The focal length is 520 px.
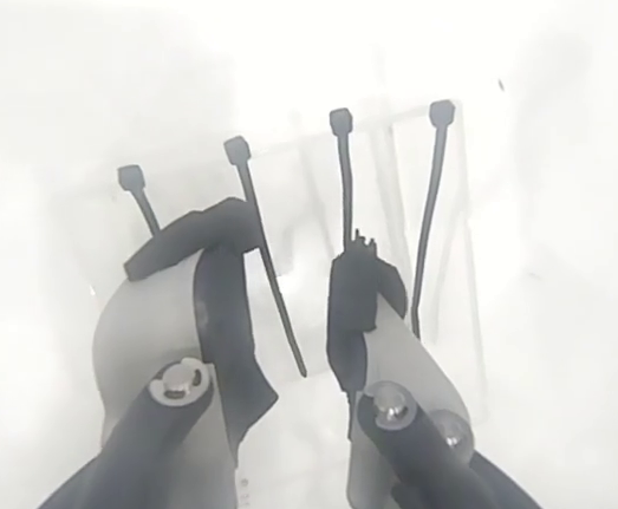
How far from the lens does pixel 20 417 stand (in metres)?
0.17

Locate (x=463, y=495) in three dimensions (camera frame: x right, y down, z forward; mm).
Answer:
(23, 36, 77)

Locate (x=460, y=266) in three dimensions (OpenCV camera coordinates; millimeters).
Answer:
(53, 5, 186)

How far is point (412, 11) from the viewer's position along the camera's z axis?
15.6 cm

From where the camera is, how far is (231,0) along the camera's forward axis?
5.73 inches

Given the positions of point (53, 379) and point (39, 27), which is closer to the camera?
point (39, 27)

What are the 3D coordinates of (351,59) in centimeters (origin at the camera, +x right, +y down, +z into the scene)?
(1.2, -5.7, 15.7)

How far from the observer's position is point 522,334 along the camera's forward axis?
0.658ft

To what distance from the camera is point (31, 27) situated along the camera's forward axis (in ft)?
0.45

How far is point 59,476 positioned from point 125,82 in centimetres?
13.5

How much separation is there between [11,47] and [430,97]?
11.9 cm

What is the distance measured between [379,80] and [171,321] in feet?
0.32

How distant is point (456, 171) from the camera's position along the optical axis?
17.4cm

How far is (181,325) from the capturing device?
10.9 centimetres

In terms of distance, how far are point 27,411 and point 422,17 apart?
175mm

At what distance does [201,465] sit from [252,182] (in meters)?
0.09

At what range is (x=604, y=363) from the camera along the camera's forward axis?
21.2cm

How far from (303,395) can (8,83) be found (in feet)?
0.44

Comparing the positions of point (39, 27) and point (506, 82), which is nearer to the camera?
point (39, 27)

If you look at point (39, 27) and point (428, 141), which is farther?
point (428, 141)

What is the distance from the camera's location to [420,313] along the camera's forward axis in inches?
7.43
